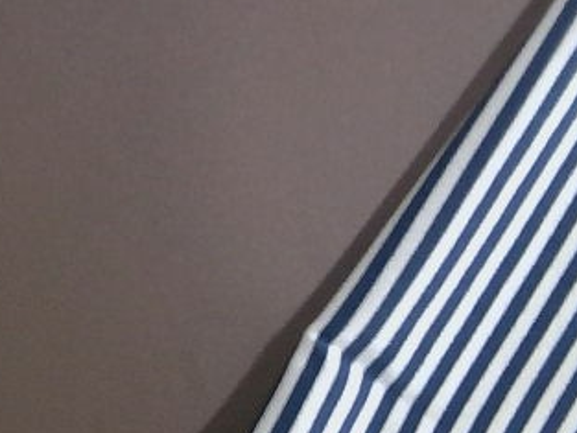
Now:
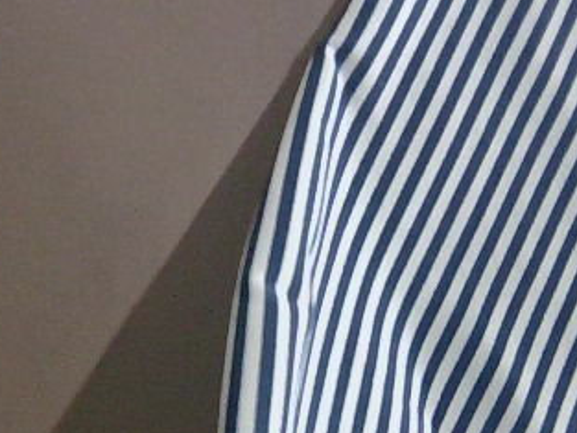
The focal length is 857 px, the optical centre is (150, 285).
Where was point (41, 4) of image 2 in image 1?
[152, 36]
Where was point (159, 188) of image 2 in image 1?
[276, 263]
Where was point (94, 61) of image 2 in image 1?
[210, 107]
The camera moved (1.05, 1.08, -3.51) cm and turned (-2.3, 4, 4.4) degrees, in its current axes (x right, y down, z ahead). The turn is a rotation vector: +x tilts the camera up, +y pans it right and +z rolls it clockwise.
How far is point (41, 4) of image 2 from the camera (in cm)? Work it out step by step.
Same point in image 1: (152, 36)
Lens distortion: small
With the camera's turn undone = (152, 36) rotated by (2.3, -4, -4.4) degrees = (71, 0)
Disparity in x = 71 − 41 = 30 px
Pixels from centre = 71 − 150 = -79 px
Depth = (focal length × move right − pixels from centre × move ahead) / disparity = (857 × 1.05 − (-79) × (-3.51)) / 30 = (899.85 − 277.29) / 30 = 622.56 / 30 = 20.8 cm
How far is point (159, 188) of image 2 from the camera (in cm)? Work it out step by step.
Same point in image 1: (276, 263)
Lens distortion: small
With the camera's turn undone = (276, 263) rotated by (2.3, -4, -4.4) degrees = (212, 222)
Disparity in x = 212 − 159 = 53 px
Pixels from centre = 212 − 150 = 62 px
Depth = (focal length × move right − pixels from centre × move ahead) / disparity = (857 × 1.05 − 62 × (-3.51)) / 53 = (899.85 − (-217.62)) / 53 = 1117.47 / 53 = 21.1 cm
